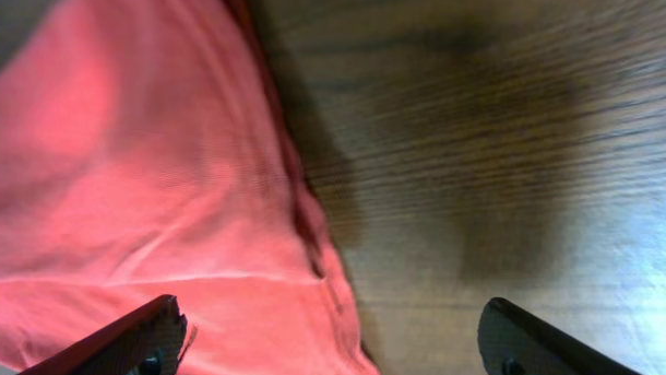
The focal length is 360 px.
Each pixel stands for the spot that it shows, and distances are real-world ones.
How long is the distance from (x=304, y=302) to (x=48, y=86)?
0.527 ft

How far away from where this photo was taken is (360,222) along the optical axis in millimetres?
119

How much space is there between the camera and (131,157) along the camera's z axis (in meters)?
0.15

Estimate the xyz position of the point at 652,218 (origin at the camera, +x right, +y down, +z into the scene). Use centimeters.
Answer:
(7.4, 0.7, 8.2)

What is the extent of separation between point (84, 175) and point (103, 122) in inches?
1.65

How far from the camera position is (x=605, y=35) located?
74 millimetres

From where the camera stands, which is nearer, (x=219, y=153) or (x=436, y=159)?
(x=436, y=159)

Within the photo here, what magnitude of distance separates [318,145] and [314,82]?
0.02m

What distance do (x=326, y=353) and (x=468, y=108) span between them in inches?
4.51

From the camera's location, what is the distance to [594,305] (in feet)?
0.31

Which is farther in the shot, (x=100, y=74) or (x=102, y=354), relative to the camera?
(x=100, y=74)

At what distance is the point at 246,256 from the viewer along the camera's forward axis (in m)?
0.14

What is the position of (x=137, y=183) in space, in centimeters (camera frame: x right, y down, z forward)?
(-9.0, -0.2, 16.1)

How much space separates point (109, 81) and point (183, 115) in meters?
0.04

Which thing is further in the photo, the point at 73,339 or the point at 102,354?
the point at 73,339

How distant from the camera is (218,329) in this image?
0.591 feet

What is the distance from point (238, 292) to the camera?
0.16 metres

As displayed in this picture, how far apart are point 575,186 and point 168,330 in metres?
0.11

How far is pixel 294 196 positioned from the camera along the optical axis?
126 millimetres

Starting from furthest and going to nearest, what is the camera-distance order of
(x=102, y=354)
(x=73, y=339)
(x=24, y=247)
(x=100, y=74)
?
1. (x=73, y=339)
2. (x=24, y=247)
3. (x=100, y=74)
4. (x=102, y=354)

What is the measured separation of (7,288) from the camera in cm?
27.9

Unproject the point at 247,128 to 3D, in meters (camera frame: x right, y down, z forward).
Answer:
(-0.030, -0.020, 0.123)

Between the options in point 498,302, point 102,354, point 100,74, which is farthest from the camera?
point 100,74
